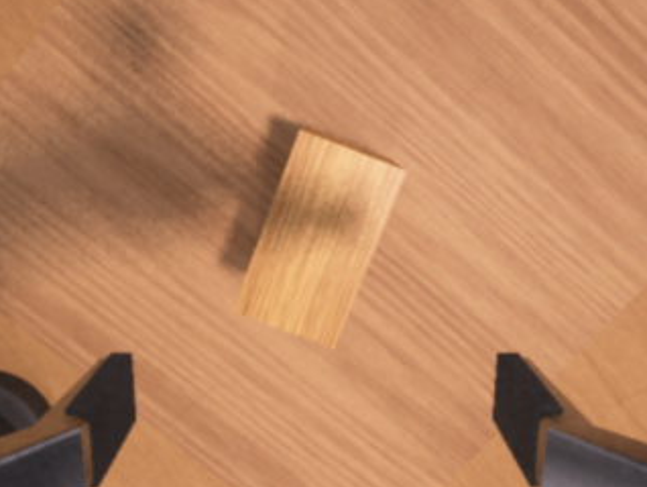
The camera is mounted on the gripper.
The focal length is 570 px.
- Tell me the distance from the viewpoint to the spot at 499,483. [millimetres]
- The camera is 406 mm from the spot at 499,483.
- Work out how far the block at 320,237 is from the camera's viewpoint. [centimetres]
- It's 28.7 cm away.
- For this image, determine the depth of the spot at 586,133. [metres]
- I'd say 0.351 m.
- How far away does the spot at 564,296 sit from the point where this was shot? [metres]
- About 0.375 m.
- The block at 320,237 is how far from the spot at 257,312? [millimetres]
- It comes to 52 mm.
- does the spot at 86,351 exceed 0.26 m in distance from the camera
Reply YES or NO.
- YES
